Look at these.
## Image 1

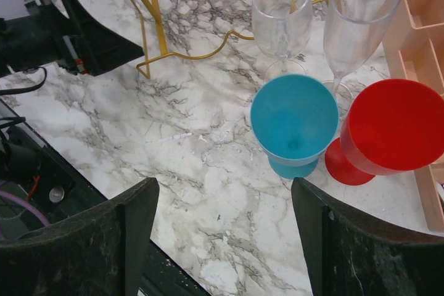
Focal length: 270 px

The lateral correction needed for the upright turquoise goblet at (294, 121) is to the right.
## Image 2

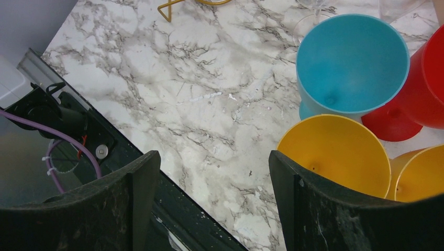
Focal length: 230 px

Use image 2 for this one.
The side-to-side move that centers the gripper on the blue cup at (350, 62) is 5 inches right.
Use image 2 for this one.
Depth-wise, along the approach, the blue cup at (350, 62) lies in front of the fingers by 5 inches.
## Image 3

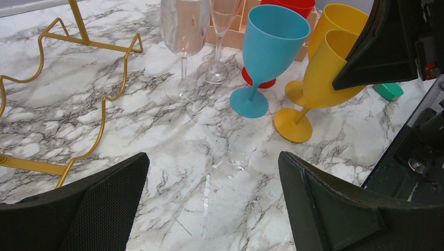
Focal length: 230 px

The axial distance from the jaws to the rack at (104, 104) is 6 inches.
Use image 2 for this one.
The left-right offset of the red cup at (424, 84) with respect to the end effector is 6 inches right.
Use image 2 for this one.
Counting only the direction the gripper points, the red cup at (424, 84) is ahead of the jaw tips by 2 inches.
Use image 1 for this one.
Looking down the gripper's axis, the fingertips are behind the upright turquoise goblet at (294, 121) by 6 inches.
